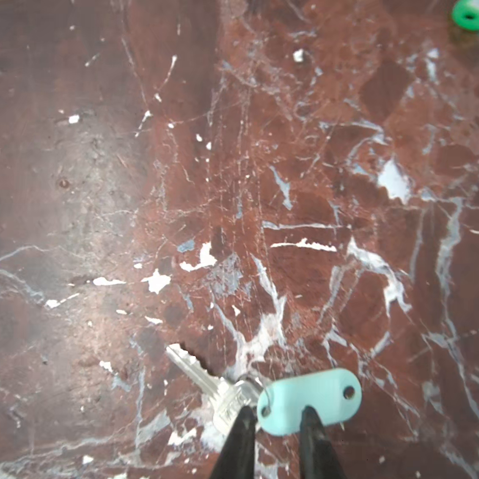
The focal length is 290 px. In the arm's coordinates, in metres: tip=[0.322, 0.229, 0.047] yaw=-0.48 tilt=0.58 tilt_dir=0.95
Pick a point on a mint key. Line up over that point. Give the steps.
Mint key: pixel (321, 392)
Where the gripper would land: (263, 382)
Offset right in the picture ~ 0.026 m
Offset up in the picture ~ -0.004 m
Picture right, in the arm's axes = (cos(yaw), sin(yaw)) = (cos(-0.48), sin(-0.48)) = (0.887, -0.462)
Picture up, in the arm's axes = (-sin(yaw), cos(yaw)) = (0.462, 0.887)
Move = offset right * picture right + offset up * picture up = 0.026 * (0.887, -0.462) + (-0.004) * (0.462, 0.887) = (0.021, -0.016) m
New position = tip + move = (0.322, 0.229) + (0.021, -0.016) = (0.343, 0.213) m
Length of the move = sqrt(0.021**2 + (-0.016)**2) = 0.026 m
Already lined up (within 0.02 m)? 0.026 >= 0.02, so no
